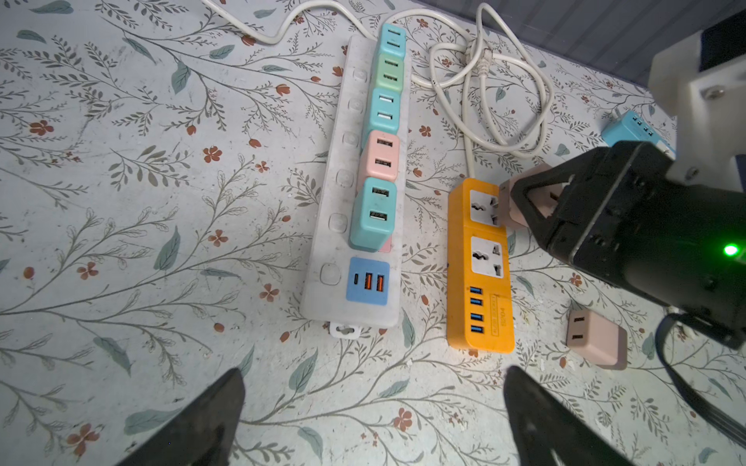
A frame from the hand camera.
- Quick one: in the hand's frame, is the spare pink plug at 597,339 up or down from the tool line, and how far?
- down by 11.6 cm
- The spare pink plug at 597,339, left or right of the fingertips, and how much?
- right by 22.1 cm
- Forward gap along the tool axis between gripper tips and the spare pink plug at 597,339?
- ~12.2 cm
